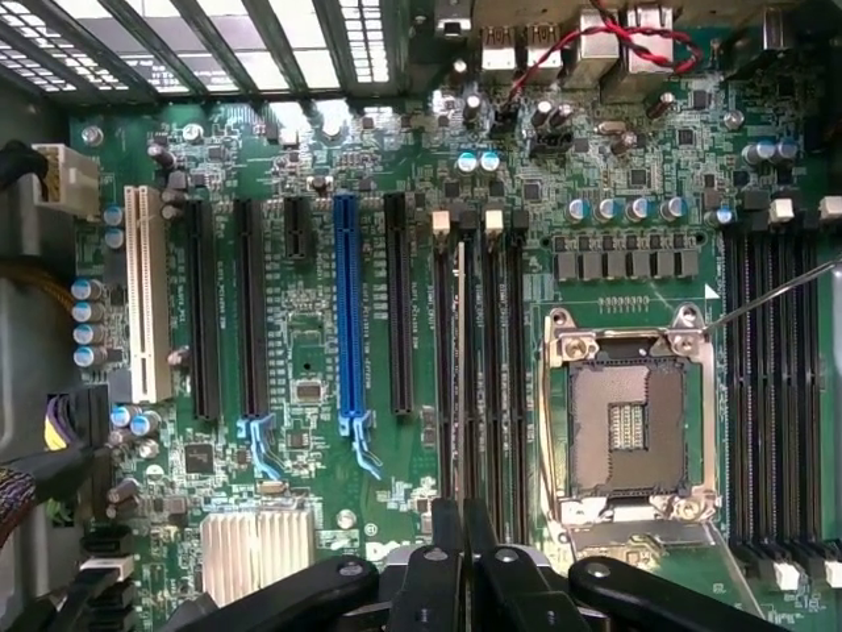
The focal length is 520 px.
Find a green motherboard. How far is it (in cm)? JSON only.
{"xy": [501, 246], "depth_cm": 21.7}
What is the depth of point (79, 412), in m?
0.20
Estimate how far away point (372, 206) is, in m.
0.22
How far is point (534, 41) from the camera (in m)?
0.20
